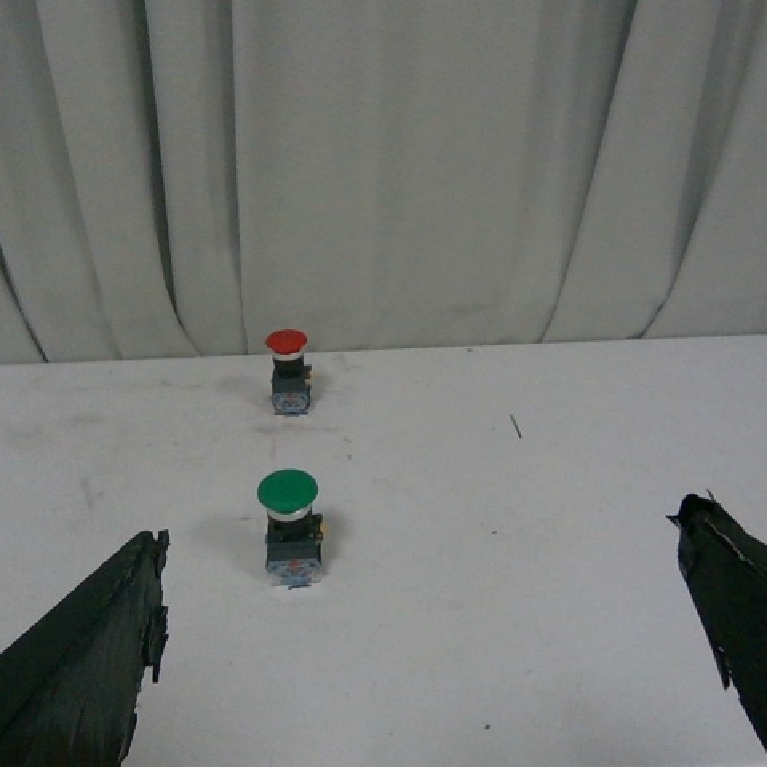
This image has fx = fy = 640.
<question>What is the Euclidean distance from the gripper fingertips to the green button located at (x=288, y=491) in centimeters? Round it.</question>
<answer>31 cm</answer>
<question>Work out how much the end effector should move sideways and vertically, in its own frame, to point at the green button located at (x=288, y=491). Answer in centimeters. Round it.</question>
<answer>left 4 cm; down 19 cm</answer>
